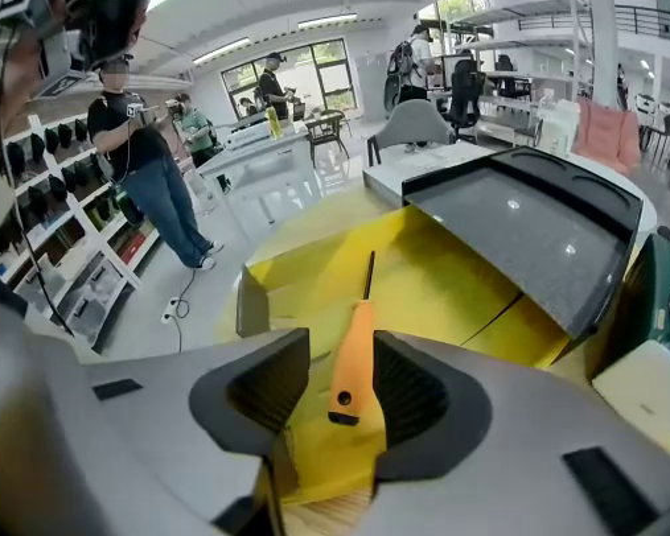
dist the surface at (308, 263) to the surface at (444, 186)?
17.9 cm.

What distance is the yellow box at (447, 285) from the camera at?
17.9 cm.

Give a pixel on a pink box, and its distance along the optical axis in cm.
No pink box in this image.

